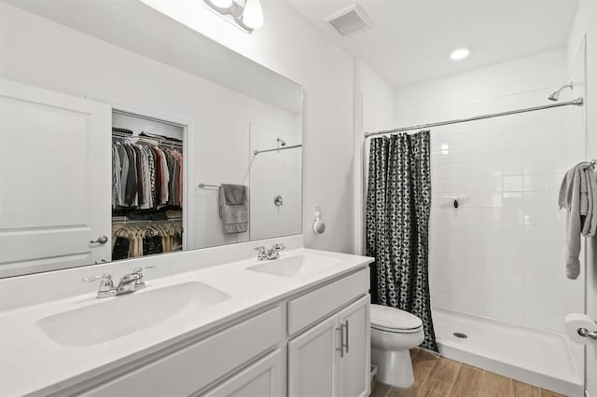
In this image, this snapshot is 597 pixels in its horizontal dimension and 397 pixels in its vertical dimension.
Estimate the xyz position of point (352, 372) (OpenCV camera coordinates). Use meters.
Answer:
(0.27, 0.88, 1.43)

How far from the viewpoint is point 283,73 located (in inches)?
70.1

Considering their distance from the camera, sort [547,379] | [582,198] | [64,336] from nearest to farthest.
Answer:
[64,336]
[582,198]
[547,379]

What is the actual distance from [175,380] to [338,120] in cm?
200

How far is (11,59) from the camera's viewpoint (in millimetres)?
842

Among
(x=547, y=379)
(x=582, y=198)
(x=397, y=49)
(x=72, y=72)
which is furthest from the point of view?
(x=397, y=49)

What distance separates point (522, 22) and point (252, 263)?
243 cm

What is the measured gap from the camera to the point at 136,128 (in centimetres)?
112

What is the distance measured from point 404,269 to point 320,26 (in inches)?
75.0

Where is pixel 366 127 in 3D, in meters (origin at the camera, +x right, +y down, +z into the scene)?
(0.60, -0.64, 2.53)

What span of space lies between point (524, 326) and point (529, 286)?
1.12ft

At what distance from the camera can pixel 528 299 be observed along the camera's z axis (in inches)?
94.5

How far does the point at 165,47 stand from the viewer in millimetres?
1207

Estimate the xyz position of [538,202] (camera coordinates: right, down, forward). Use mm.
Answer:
(2002, 35, 2363)

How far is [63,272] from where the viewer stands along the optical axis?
0.93 meters

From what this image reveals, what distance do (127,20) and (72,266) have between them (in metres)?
0.93

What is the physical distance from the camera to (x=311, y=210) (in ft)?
6.53

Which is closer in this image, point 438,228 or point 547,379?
point 547,379

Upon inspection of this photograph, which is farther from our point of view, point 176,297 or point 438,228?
point 438,228

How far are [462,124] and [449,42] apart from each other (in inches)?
32.4

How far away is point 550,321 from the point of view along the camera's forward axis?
90.6 inches

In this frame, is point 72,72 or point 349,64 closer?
point 72,72

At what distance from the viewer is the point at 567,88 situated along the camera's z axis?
215 centimetres
